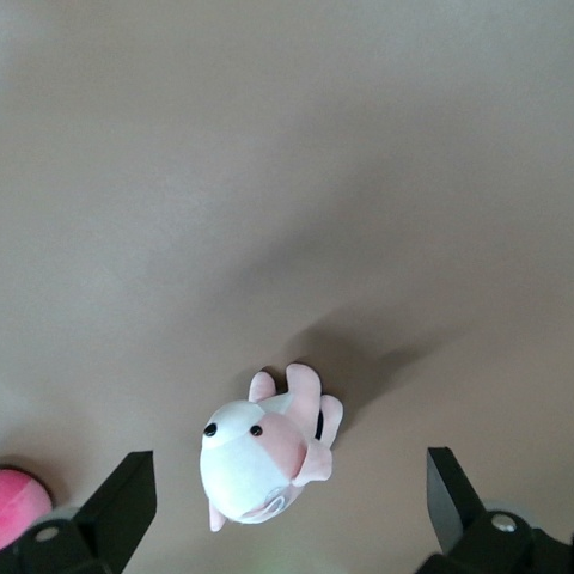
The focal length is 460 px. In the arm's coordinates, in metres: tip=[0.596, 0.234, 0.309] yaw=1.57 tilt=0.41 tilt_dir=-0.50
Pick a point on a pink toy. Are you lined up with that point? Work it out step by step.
Pink toy: at (264, 449)
Spot straight below the gripper: (374, 203)
Error right in the image ≈ -0.079 m
Error up in the image ≈ -0.191 m
Image right, in the arm's axes = (cos(yaw), sin(yaw)) = (cos(1.57), sin(1.57)) = (0.001, 1.000)
Image up, in the arm's axes = (-sin(yaw), cos(yaw)) = (-1.000, 0.001)
Move = error right × image right + error up × image up = -0.079 × (0.001, 1.000) + (-0.191) × (-1.000, 0.001) = (0.191, -0.079) m
Goal = tip + move = (0.596, 0.234) + (0.191, -0.079) = (0.787, 0.155) m
Distance to move = √(0.191² + (-0.079)²) = 0.207 m
Lined up (within 0.02 m)? 0.207 ≥ 0.02, so no
